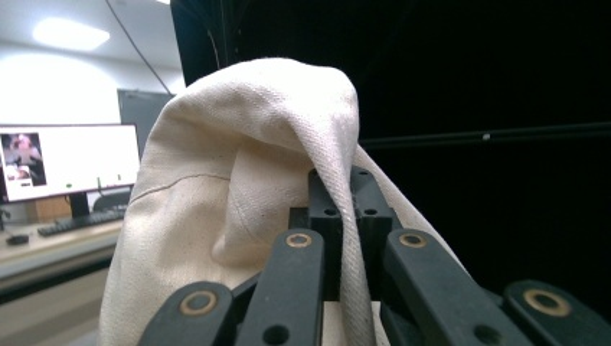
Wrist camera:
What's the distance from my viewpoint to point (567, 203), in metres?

Estimated at 0.808 metres.

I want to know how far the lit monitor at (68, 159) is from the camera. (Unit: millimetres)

Estimated at 1621 millimetres.

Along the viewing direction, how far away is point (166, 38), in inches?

Maybe 120.1 inches.

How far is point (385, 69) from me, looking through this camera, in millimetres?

That's 988 millimetres.

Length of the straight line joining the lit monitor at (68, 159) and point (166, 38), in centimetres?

My estimate is 190.5 centimetres.

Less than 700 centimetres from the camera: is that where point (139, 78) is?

yes

